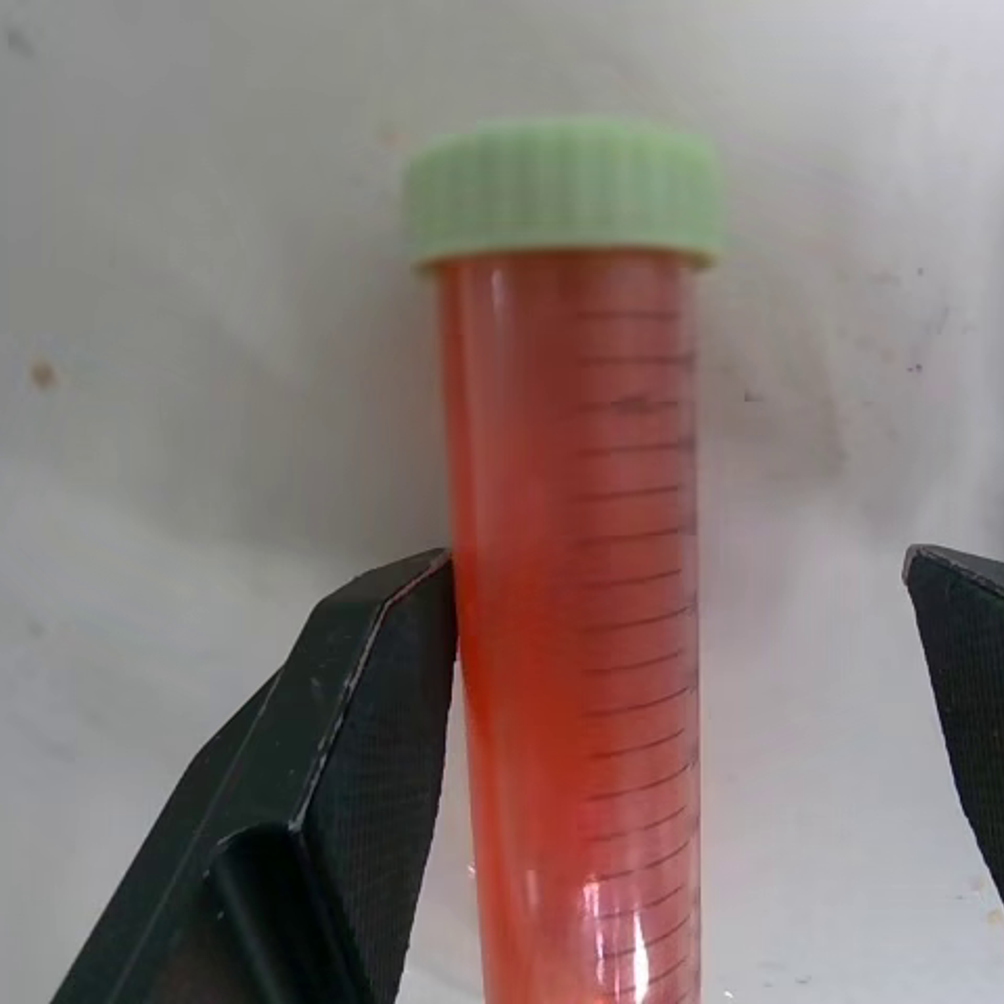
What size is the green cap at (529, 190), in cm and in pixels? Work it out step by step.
Actual size ≈ 3.3 cm
Opposite edges: (406, 192), (720, 189)
Apparent size = √((720 - 406)² + (192 - 189)²) = 314 px
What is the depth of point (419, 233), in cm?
8.4
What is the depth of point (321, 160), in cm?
9.1
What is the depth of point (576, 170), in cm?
7.8
